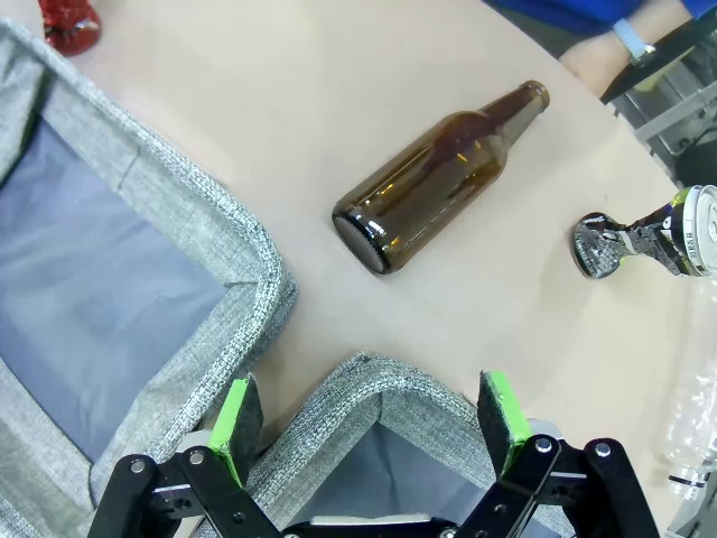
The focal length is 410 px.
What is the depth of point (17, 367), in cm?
21.5
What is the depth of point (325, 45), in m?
0.288
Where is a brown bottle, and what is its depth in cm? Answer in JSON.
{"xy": [404, 204], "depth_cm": 22.5}
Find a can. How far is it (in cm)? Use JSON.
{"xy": [678, 234], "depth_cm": 18.9}
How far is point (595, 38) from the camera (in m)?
0.360
